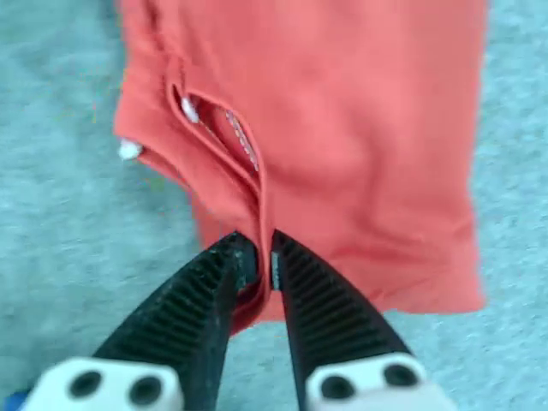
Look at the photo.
1. From where this photo was taken, how far away is point (185, 190)?
approx. 174 millimetres
2. Give me the range from the camera to the red shirt @ (342, 128).
approx. 167 millimetres
3. How much distance separates the camera from point (444, 63)?
approx. 163 millimetres
